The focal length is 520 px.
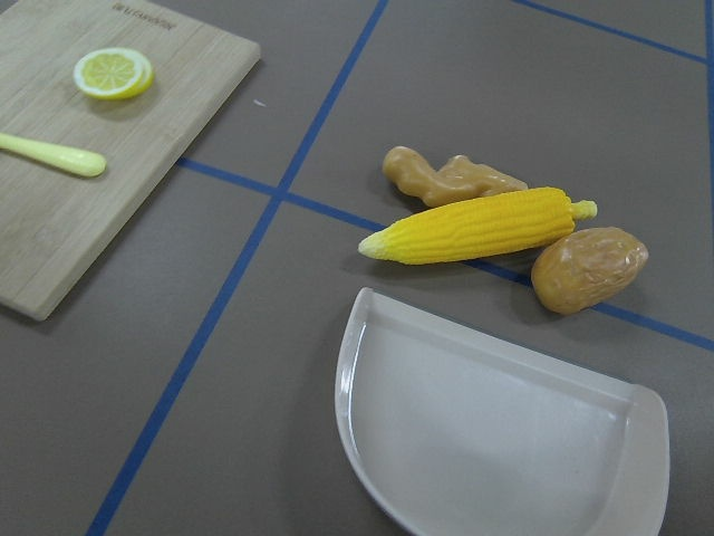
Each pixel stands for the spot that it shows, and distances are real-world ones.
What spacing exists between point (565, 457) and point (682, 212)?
28.1 cm

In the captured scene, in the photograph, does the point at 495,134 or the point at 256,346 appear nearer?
the point at 256,346

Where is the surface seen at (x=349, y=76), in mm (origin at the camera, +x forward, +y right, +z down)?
(538, -8, -202)

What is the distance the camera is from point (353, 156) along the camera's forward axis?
48.6 centimetres

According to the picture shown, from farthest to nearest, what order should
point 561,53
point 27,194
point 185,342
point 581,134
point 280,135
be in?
point 561,53, point 581,134, point 280,135, point 27,194, point 185,342

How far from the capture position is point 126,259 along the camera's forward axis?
0.407 m

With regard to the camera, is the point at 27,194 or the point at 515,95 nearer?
the point at 27,194

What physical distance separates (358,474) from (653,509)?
0.194m

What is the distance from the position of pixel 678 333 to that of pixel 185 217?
1.383 feet

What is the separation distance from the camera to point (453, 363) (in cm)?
39.3

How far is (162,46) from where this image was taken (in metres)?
0.504

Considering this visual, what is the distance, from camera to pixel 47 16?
0.506 m

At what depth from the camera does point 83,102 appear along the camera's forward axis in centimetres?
45.8

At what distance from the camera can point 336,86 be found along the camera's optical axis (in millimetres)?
530

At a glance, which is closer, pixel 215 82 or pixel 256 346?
pixel 256 346

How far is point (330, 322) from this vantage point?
1.315 ft

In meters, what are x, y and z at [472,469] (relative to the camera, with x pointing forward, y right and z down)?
(0.357, 0.079, 0.136)

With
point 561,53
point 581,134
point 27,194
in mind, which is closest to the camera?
point 27,194

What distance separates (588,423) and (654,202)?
9.58 inches

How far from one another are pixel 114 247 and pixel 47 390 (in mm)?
117

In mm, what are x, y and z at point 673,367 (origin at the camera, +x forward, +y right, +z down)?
(414, 252, 77)

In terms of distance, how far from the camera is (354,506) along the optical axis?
33.8 cm

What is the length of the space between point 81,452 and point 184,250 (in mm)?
162
